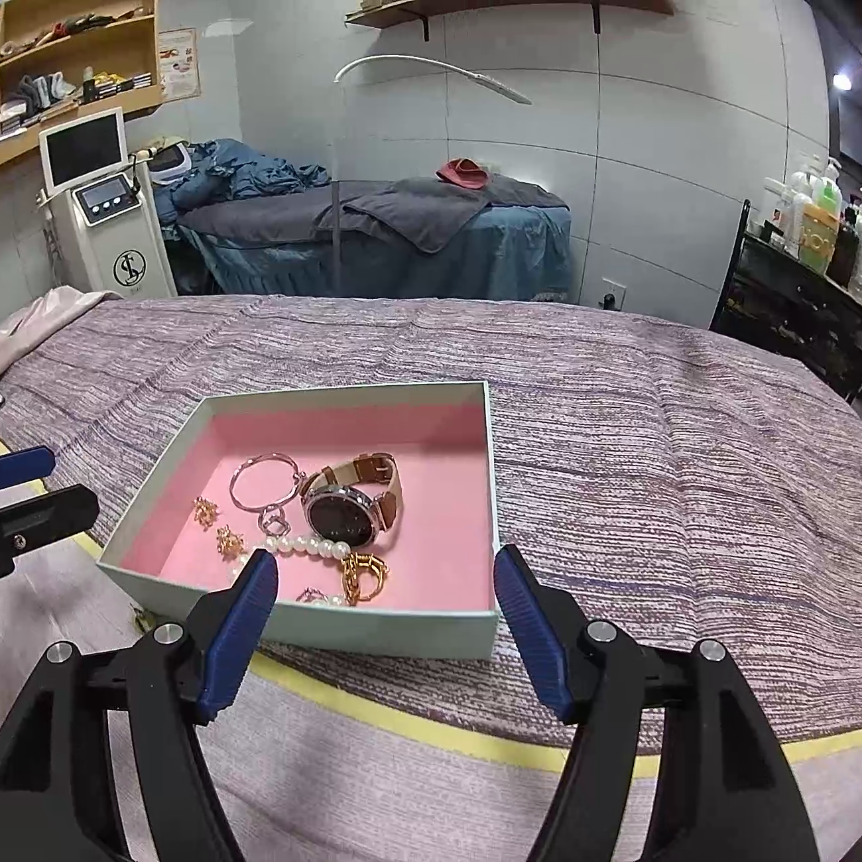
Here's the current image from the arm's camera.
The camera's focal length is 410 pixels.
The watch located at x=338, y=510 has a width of 0.05 m.
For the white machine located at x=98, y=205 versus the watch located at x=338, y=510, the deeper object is the white machine.
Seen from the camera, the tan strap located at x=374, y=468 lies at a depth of 0.25 m.
